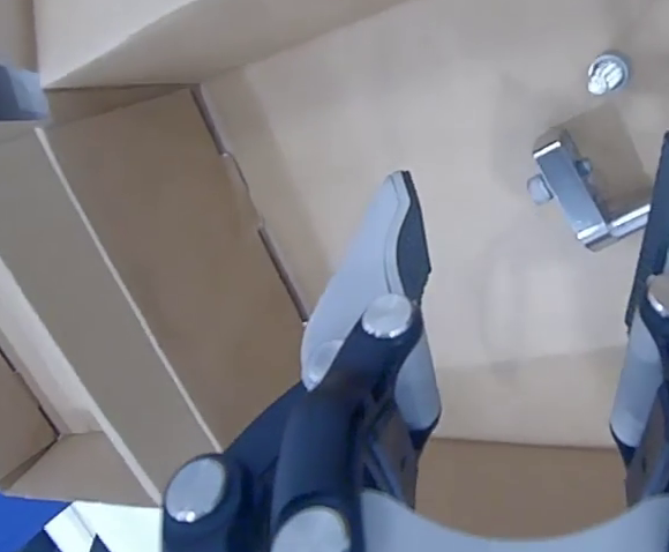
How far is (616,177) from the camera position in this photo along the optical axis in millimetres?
164

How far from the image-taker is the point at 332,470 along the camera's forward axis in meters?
0.07

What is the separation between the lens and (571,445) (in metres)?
0.23

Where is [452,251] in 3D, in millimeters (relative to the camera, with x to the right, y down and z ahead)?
(49, -9, 223)

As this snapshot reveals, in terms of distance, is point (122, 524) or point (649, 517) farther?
point (122, 524)

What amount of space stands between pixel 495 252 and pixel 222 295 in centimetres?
12.6

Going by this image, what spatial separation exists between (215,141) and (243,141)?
0.01m

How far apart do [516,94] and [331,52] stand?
0.255ft

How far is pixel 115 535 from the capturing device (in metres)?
0.66

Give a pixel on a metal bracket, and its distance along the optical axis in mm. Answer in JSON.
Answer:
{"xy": [585, 186], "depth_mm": 151}

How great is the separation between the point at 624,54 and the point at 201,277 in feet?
0.64

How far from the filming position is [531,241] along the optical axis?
198mm

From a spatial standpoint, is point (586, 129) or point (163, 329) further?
point (163, 329)

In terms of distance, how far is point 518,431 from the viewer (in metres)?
0.25

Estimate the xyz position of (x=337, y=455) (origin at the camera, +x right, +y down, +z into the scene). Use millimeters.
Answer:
(1, 22, 76)

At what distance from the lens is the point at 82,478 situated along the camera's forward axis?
19.10 inches

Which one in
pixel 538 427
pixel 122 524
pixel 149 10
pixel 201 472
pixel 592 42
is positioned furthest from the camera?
pixel 122 524

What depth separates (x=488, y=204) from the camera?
20.2 centimetres
